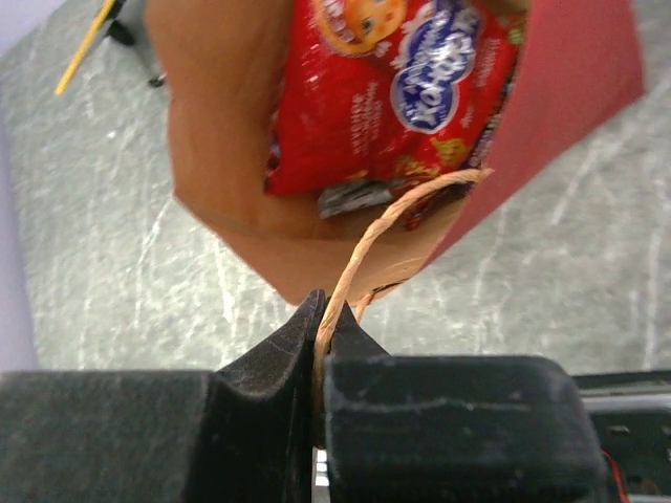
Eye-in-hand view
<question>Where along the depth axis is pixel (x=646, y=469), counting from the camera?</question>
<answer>around 13.5 in</answer>
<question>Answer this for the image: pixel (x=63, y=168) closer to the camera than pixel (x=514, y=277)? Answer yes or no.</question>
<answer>no</answer>
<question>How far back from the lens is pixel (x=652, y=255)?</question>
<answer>around 13.5 in</answer>
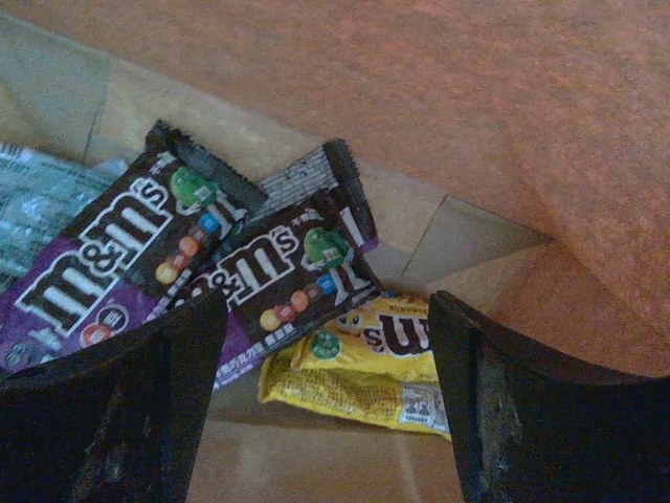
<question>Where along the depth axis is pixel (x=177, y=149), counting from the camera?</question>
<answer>around 7.4 in</answer>
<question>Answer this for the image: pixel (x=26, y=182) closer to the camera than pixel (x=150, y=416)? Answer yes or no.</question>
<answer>no</answer>
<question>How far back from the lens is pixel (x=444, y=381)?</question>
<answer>around 4.9 in</answer>
